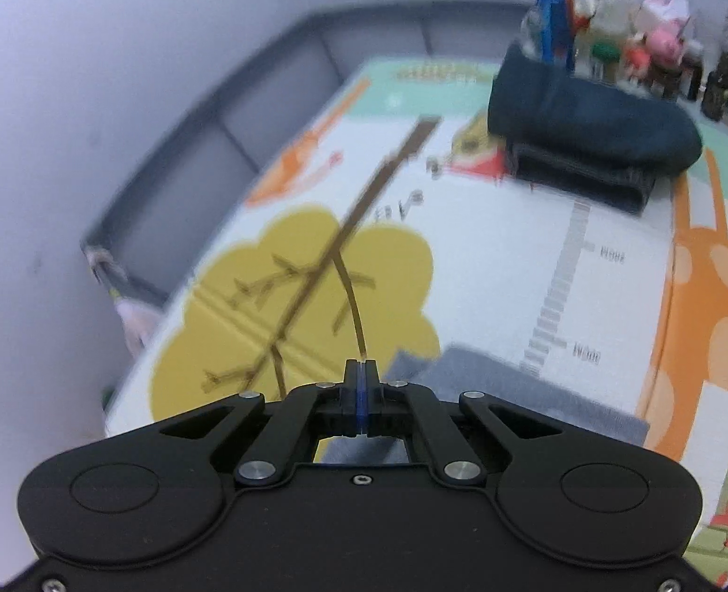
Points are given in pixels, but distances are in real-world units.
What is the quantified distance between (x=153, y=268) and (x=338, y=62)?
4.607 ft

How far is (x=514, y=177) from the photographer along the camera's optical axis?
14.76 inches

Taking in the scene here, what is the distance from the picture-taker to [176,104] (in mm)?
1130

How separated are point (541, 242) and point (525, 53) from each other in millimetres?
287

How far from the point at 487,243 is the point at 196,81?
1.424m

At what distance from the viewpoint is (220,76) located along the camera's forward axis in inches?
48.32

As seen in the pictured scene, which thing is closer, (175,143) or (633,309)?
(633,309)

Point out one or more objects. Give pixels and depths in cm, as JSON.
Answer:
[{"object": "folded dark blue garment", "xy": [594, 129], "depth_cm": 30.3}, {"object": "grey garment", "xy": [519, 392], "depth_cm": 27.0}, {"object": "grey padded fence", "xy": [214, 143], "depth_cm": 136.5}]

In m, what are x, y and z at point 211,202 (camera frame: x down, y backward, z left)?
(-0.430, -1.476, 0.706)

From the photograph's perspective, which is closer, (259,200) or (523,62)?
(523,62)

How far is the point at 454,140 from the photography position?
456 mm

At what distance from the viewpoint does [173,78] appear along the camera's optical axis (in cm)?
105.9

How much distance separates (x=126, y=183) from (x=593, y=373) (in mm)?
1510

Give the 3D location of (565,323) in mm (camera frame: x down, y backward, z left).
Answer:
(27, -287, -187)

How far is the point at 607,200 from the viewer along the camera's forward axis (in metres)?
0.319

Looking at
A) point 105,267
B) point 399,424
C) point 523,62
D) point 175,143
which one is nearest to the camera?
point 399,424

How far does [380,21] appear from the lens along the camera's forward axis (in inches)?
48.03

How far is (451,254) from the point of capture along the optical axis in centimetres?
36.0
